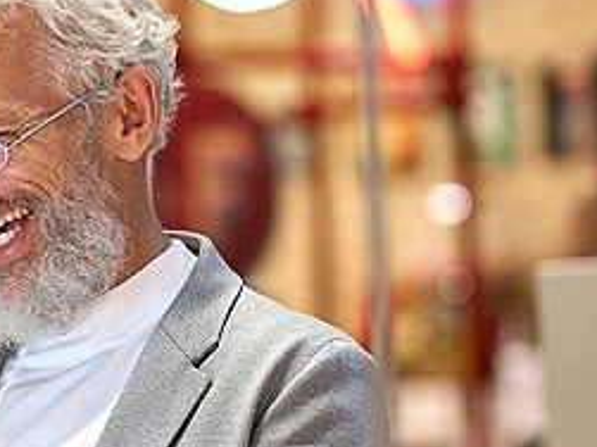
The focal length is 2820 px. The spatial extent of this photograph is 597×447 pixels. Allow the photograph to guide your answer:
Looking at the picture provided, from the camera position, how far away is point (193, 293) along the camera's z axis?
9.55ft

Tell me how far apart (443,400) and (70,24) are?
6.83 metres

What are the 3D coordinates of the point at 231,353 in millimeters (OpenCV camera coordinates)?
(-66, 129, 2804)

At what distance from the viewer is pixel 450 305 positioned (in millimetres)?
9604

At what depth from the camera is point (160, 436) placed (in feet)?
9.07

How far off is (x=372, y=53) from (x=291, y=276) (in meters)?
8.62

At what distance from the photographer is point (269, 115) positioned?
32.6ft

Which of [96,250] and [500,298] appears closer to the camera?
[96,250]

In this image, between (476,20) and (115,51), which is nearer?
(115,51)

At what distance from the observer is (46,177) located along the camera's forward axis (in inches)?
117

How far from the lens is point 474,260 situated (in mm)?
9734

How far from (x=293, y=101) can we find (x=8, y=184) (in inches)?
289

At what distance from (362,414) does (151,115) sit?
483mm

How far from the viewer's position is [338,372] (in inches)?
108

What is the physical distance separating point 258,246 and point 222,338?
6.22m

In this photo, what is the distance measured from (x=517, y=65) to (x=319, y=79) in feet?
2.81

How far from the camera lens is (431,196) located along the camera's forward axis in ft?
32.7

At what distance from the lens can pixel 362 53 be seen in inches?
67.5

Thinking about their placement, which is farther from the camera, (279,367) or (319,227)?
(319,227)

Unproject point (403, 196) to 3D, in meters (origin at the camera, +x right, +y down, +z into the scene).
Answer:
(0.37, -0.10, 9.97)

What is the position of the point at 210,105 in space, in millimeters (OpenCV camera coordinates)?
(-273, -366, 8768)
